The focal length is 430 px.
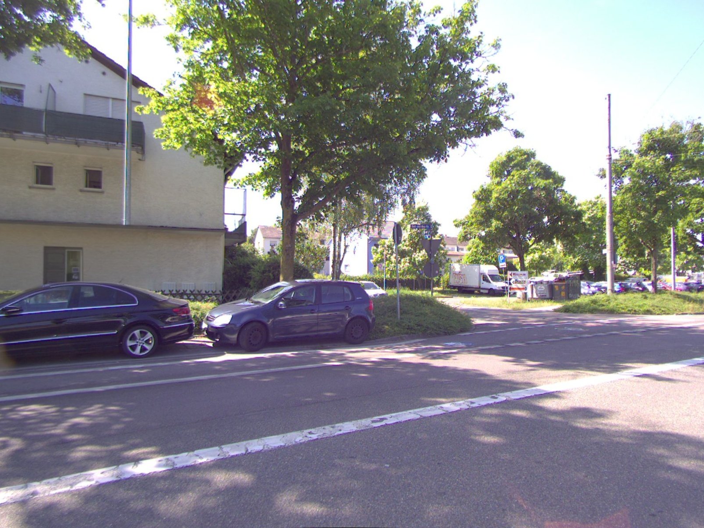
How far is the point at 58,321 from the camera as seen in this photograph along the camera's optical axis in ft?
24.8

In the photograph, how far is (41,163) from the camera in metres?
18.1

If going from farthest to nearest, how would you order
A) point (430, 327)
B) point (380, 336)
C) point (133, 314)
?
point (430, 327) → point (380, 336) → point (133, 314)

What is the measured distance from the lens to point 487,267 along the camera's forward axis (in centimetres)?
4508

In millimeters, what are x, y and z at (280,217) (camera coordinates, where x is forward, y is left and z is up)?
(13050, 2170, 1350)

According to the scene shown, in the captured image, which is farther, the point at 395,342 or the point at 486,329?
the point at 486,329

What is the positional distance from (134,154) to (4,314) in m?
11.1

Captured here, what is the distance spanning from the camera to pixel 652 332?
11195mm

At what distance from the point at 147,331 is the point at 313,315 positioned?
11.5 ft

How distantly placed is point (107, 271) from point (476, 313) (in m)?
15.0

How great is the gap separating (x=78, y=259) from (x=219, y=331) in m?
10.5

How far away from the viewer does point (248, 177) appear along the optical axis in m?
15.2

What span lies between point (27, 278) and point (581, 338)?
18251mm

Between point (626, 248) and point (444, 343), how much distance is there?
30769mm

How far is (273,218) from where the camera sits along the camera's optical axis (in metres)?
14.4

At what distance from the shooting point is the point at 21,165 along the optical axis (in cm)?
1565

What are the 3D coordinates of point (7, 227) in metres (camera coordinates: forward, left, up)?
(15.44, 12.39, 1.26)

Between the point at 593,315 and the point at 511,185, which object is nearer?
the point at 593,315

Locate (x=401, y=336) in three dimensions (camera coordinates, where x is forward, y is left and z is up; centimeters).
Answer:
(1146, -131, -184)

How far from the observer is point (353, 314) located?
10538 millimetres

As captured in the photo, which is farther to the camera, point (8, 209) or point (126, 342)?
point (8, 209)

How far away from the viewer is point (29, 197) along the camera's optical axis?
15.7 metres

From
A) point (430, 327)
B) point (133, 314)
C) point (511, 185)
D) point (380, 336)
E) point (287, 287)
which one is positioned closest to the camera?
point (133, 314)
